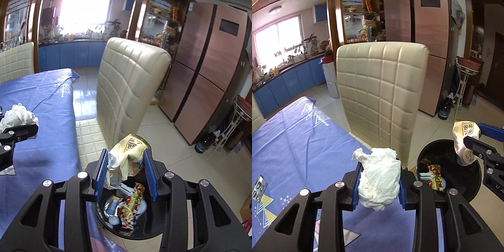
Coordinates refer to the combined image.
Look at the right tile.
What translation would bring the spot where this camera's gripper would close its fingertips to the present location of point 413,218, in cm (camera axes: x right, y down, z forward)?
(5.7, 10.7, 1.4)

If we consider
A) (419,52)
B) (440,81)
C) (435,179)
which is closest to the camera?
(419,52)

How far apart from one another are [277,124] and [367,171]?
18.99 inches

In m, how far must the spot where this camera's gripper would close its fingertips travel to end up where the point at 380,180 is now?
0.052

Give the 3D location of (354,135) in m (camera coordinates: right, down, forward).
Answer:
(-0.145, 0.058, 0.705)

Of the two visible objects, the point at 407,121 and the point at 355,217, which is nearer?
the point at 355,217

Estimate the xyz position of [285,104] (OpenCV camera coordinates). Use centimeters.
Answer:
(-221.9, -54.4, 221.7)

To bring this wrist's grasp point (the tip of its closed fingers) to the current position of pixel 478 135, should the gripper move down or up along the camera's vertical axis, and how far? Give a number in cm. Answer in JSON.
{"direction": "up", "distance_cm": 2.9}

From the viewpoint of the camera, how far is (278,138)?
11.63 inches

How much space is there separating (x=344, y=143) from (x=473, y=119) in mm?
1931

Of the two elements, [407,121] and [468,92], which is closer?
[407,121]

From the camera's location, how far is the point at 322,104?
1978 millimetres

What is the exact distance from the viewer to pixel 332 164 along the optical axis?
0.752ft

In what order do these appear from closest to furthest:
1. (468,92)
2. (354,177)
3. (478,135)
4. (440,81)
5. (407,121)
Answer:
(354,177) < (478,135) < (407,121) < (440,81) < (468,92)

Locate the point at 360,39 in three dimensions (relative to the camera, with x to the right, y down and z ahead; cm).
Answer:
(-24.4, -123.3, 133.9)

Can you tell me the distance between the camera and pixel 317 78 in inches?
102.44

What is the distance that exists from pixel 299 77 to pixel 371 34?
197.5cm

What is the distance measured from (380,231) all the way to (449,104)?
1606 millimetres

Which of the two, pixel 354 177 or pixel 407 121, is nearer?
pixel 354 177

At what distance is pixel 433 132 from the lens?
1283 mm

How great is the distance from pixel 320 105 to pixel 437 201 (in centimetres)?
222.8

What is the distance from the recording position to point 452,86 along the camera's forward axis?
152.5 cm

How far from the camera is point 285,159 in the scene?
0.236m

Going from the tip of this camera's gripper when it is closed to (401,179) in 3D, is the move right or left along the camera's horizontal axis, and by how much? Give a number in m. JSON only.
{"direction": "right", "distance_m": 0.017}

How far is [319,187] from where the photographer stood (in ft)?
0.619

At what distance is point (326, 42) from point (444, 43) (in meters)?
3.175

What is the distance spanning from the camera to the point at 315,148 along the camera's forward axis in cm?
26.2
